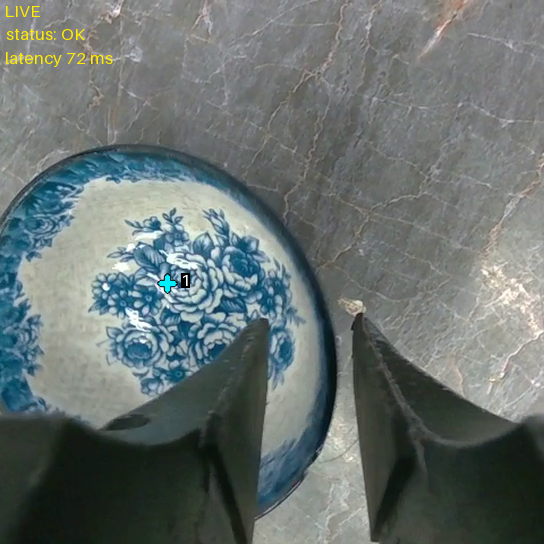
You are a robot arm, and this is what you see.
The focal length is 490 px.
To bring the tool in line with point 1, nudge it left.
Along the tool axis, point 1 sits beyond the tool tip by 15 millimetres.
